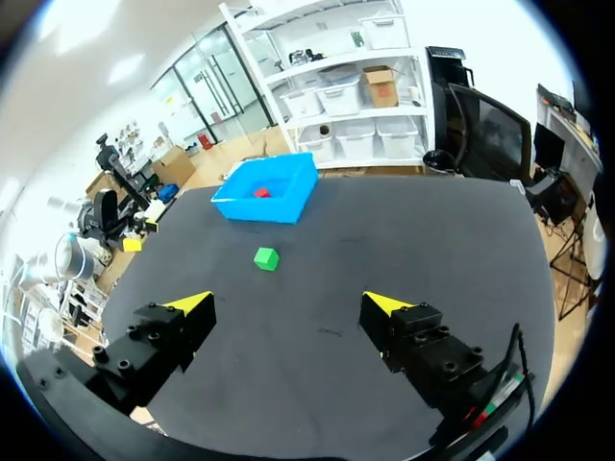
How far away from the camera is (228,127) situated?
357.2 centimetres

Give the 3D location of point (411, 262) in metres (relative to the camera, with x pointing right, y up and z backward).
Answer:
(0.174, -0.057, -0.270)

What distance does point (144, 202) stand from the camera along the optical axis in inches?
100.16

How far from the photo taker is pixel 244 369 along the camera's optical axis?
0.24 m

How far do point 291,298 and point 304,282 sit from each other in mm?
32

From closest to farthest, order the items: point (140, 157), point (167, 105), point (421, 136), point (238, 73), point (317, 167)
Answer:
point (421, 136) < point (317, 167) < point (238, 73) < point (140, 157) < point (167, 105)

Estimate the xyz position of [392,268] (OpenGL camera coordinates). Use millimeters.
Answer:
(144, -66, -278)

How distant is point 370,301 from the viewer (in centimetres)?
9.9

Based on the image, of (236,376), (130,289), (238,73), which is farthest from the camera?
(238,73)

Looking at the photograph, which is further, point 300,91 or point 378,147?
point 378,147

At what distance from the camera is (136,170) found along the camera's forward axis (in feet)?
9.52

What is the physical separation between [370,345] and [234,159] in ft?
9.83

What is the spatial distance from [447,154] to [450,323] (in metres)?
1.38

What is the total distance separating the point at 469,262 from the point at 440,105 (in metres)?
1.34

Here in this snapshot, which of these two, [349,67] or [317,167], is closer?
[349,67]

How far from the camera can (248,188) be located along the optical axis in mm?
577

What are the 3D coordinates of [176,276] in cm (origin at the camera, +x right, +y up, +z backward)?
(-30.7, -13.1, -44.1)

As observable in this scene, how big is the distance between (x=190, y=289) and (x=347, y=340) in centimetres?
34.4

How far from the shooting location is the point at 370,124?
1.39 metres

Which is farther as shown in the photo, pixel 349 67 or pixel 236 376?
pixel 349 67

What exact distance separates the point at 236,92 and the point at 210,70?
73.6 centimetres

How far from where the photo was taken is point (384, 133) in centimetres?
125.0

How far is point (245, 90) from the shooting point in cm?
298.9
